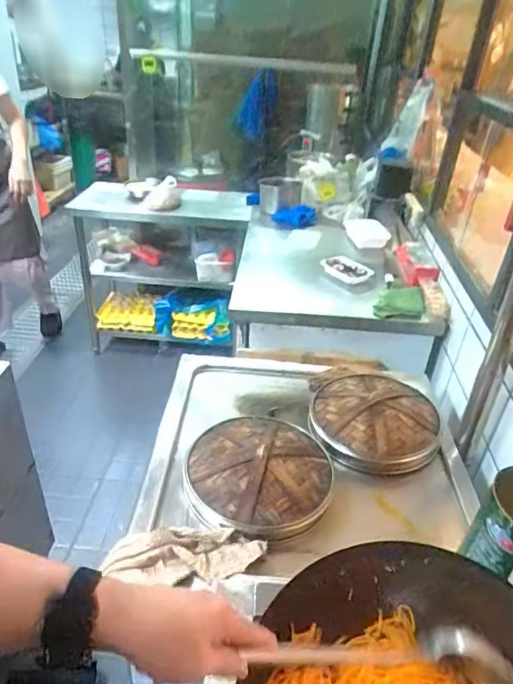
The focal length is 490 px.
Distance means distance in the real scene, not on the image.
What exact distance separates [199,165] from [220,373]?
168.1cm

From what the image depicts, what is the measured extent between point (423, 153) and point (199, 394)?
1.374m

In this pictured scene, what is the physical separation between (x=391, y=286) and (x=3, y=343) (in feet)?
5.981

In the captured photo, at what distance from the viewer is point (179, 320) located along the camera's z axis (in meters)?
2.324

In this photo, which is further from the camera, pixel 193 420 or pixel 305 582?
pixel 193 420

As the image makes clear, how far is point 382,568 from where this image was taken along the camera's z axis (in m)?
0.637

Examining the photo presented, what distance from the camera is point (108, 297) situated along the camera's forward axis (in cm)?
228.5

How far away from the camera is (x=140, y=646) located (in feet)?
1.291

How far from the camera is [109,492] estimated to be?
5.758 ft

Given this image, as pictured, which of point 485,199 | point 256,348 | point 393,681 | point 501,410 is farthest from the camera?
point 485,199

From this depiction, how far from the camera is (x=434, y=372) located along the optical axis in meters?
1.393

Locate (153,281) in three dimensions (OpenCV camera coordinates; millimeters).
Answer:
(-462, -269, 2207)

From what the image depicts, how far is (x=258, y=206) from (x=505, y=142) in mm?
994

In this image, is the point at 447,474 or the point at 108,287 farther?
the point at 108,287

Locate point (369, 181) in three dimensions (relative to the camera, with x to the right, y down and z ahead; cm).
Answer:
(48.8, -68.9, 212.1)

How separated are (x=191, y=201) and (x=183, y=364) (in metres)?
1.169

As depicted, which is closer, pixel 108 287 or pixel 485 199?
pixel 485 199

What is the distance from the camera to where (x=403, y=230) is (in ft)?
5.989

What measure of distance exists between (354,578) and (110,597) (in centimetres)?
35.1

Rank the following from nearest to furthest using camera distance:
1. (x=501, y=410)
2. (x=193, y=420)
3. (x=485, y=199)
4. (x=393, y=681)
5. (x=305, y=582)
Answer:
(x=393, y=681)
(x=305, y=582)
(x=501, y=410)
(x=193, y=420)
(x=485, y=199)

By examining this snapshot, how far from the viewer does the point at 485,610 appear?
1.966ft

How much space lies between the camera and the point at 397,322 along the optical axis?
4.527ft

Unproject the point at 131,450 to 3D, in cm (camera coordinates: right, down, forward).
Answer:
(-48.2, 41.9, 190.4)
